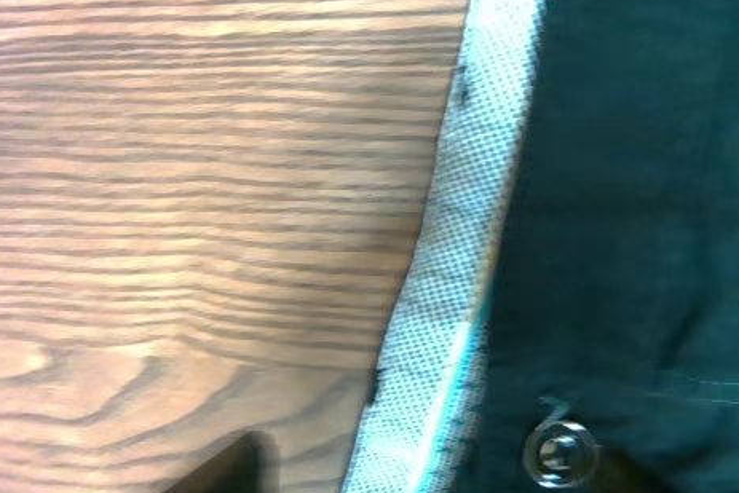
(1) Is a rightward sweep from the image centre the one that risks meeting the button @ column 561, row 445?
Solution: Yes
(2) Which side of the dark fabric @ column 715, row 302 do I nudge, right or left, so it ends up farther from the middle of the image?
Solution: Left
